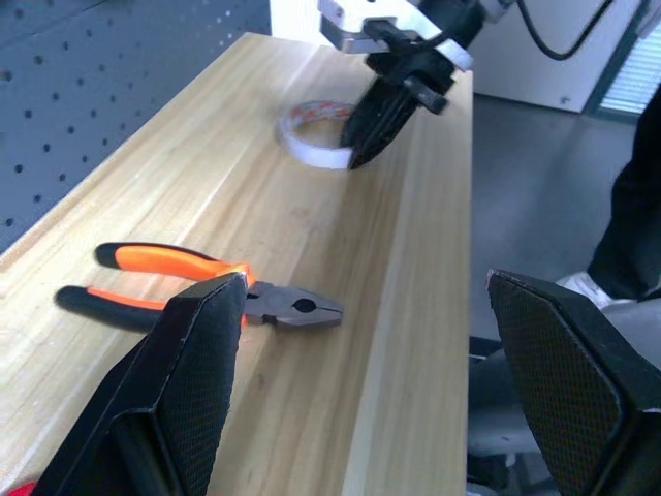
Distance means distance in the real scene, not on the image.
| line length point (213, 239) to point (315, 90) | 23.7 cm |
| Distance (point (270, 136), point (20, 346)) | 24.3 cm |
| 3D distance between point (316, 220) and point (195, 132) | 15.6 cm |
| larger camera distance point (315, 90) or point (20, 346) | point (315, 90) |
